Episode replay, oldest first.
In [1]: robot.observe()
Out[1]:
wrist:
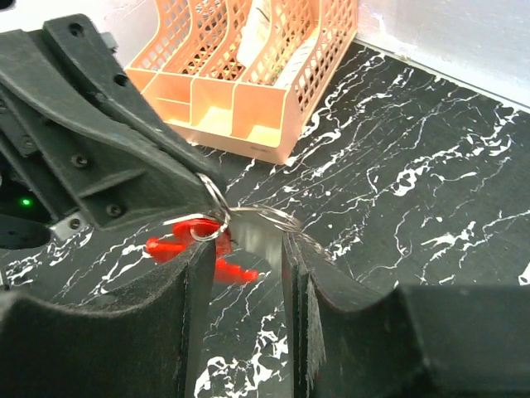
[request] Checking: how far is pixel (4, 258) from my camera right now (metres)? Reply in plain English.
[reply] In this image, the depth of pixel (4, 258) is roughly 0.537 metres.
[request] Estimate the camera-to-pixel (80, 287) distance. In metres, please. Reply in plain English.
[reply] The range from the camera to pixel (80, 287) is 0.465 metres.
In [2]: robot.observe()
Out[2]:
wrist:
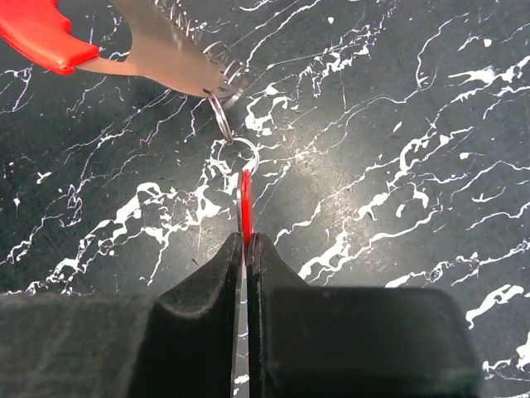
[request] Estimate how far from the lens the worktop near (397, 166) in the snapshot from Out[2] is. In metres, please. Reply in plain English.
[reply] The worktop near (397, 166) in the snapshot from Out[2] has a depth from the camera of 0.269 metres.
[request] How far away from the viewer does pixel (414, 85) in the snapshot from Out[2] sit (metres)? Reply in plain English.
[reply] In camera coordinates, pixel (414, 85) in the snapshot from Out[2] has a depth of 0.263 metres.
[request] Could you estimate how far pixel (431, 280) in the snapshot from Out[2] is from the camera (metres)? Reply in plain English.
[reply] The camera sees pixel (431, 280) in the snapshot from Out[2] at a depth of 0.275 metres.
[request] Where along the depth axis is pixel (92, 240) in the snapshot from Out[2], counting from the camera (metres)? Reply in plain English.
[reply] Pixel (92, 240) in the snapshot from Out[2] sits 0.289 metres from the camera.
